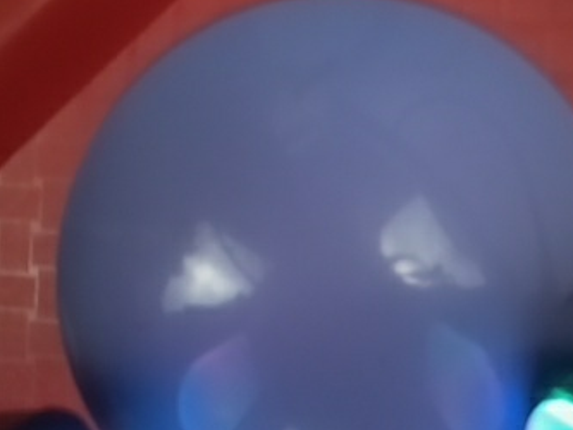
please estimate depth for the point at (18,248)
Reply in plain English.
The point at (18,248) sits about 10.6 cm away.
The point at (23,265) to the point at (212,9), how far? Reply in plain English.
It's about 5.8 cm.
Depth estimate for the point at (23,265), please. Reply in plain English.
The camera is 10.6 cm from the point at (23,265).
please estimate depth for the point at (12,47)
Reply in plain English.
Looks like 9.2 cm.
